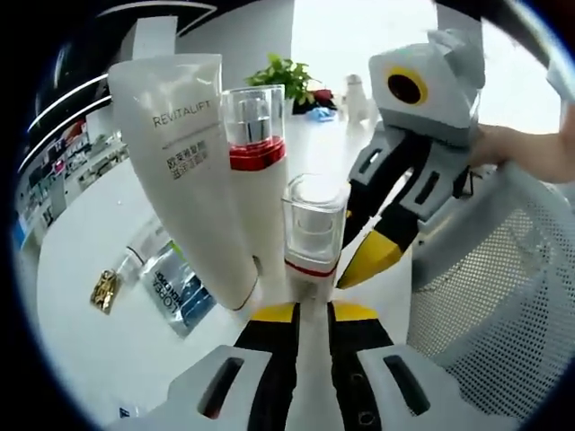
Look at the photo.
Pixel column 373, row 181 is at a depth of 13.2 cm.
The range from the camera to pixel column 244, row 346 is 6.3 cm.
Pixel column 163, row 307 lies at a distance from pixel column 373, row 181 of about 23.0 cm.
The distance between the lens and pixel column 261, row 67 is 176.4 cm.
